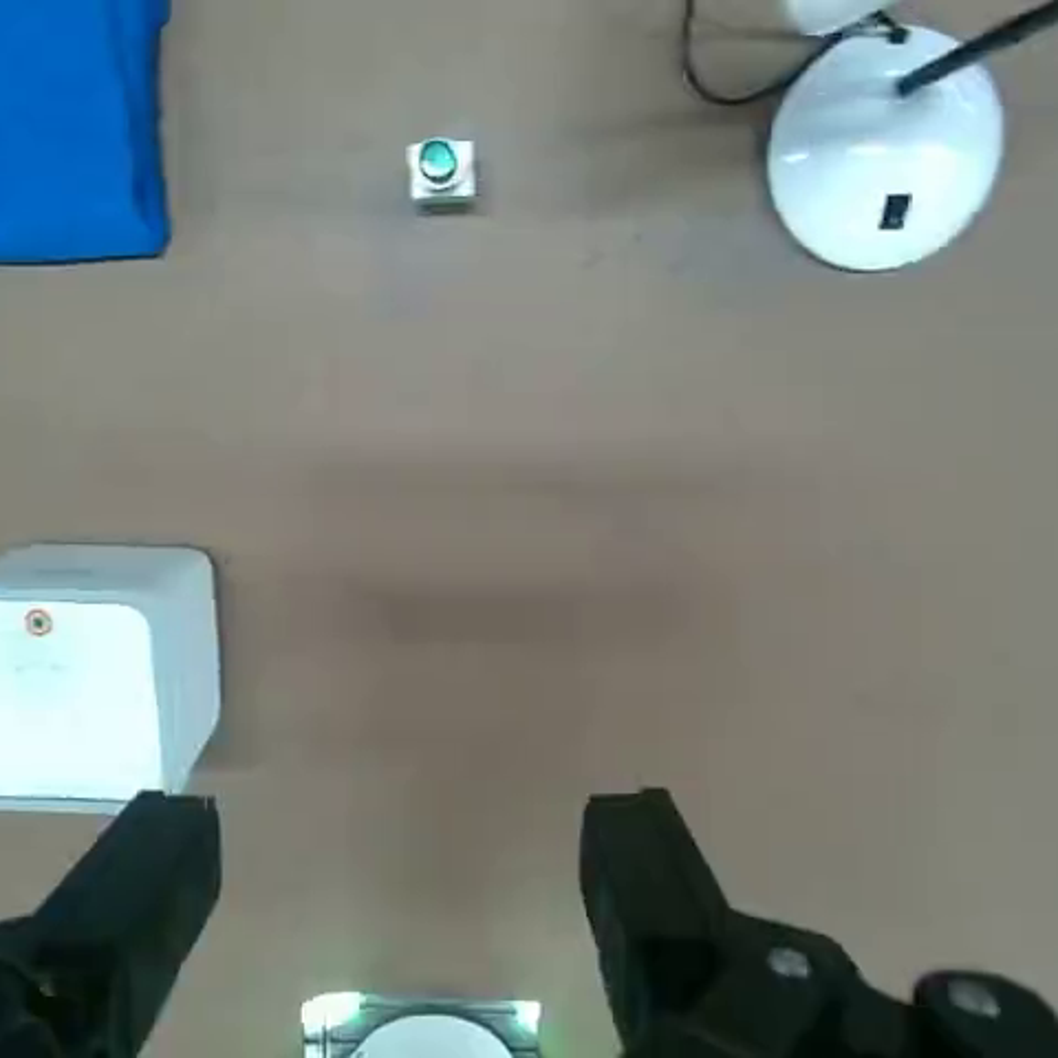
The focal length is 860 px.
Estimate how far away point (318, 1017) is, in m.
0.71
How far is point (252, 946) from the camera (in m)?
0.70
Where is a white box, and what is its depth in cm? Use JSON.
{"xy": [69, 651], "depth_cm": 50.5}
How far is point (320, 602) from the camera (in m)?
0.62
